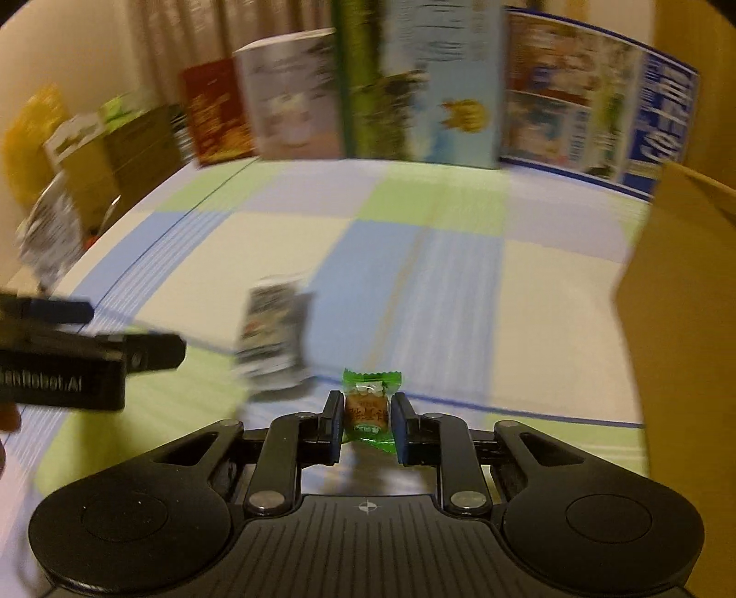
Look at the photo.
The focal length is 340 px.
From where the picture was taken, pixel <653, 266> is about 166 mm away.
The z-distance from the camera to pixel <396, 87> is 348 mm.
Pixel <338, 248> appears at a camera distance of 300 mm.
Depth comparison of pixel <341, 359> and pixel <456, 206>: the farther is pixel <456, 206>.
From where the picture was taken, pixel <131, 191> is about 877 mm away.
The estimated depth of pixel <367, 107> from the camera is 377 mm.
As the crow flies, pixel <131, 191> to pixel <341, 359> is 1094 mm.
